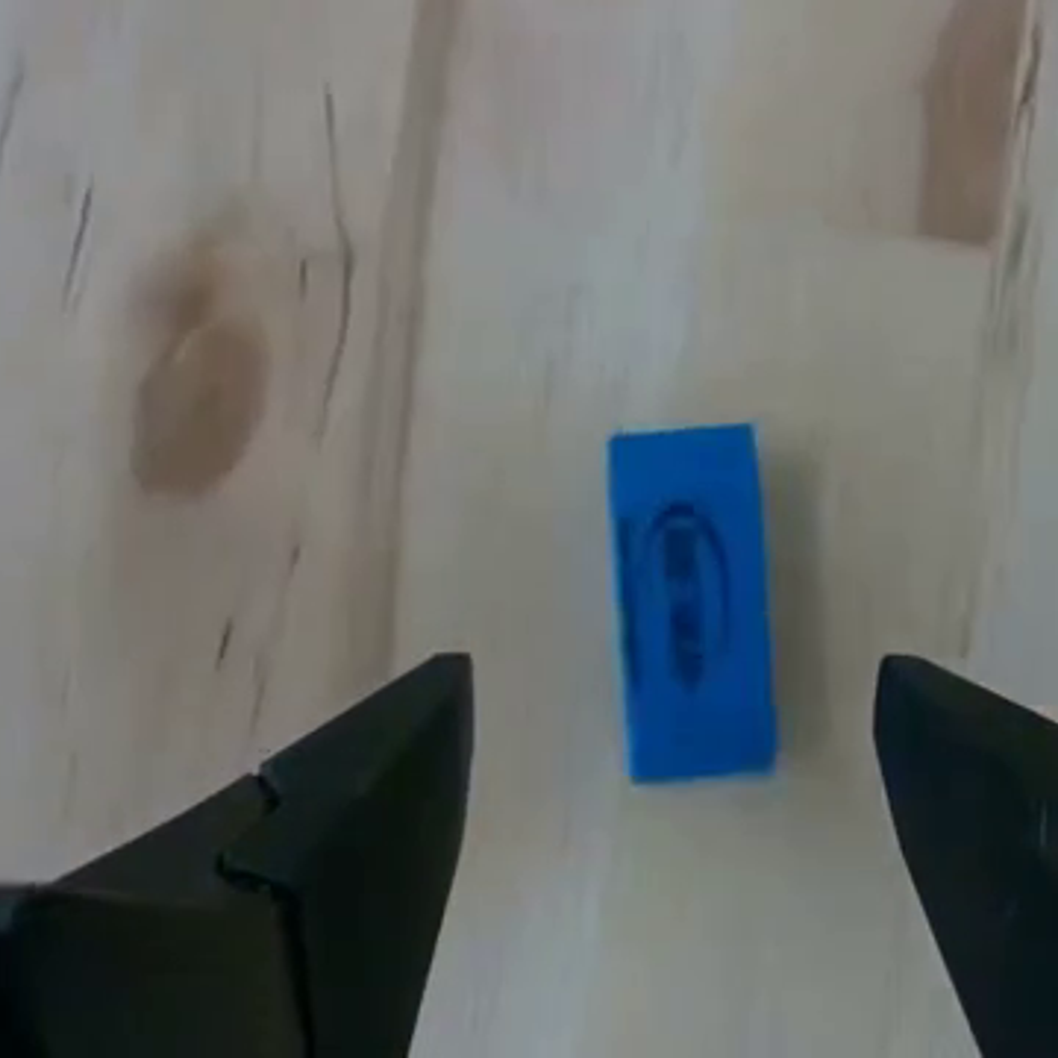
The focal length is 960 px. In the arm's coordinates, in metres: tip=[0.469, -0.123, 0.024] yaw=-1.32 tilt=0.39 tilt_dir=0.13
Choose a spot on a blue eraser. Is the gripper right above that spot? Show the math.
Blue eraser: pixel (689, 495)
Going straight down, the gripper lands at: (670, 680)
Gap right in the picture ≈ 0.003 m
Gap up in the picture ≈ 0.026 m
Picture right, in the arm's axes = (cos(yaw), sin(yaw)) = (cos(-1.32), sin(-1.32)) = (0.248, -0.969)
Picture up, in the arm's axes = (-sin(yaw), cos(yaw)) = (0.969, 0.248)
Move = gap right × picture right + gap up × picture up = 0.003 × (0.248, -0.969) + 0.026 × (0.969, 0.248) = (0.026, 0.004) m
Target = tip + move = (0.469, -0.123) + (0.026, 0.004) = (0.495, -0.119) m
Distance to move = √(0.026² + 0.004²) = 0.026 m
Lined up (within 0.02 m)? 0.026 ≥ 0.02, so no
